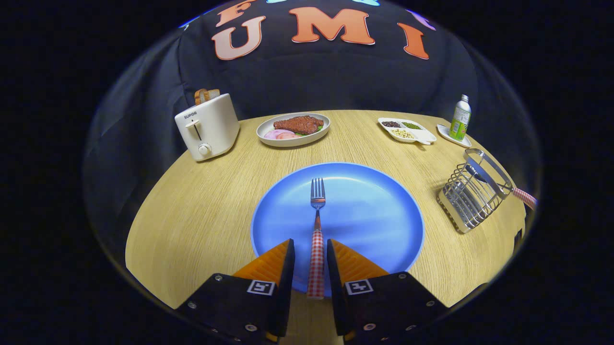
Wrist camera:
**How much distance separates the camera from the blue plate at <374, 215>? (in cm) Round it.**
Somewhere near 19 centimetres.

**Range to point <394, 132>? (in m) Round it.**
0.35 metres or so.

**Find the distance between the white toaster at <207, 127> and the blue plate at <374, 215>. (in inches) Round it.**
Around 15 inches.

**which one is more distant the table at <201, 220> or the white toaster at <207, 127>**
The white toaster.

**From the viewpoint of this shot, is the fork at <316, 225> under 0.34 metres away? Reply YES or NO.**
YES

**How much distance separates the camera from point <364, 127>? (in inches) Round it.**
It's roughly 16 inches from the lens.

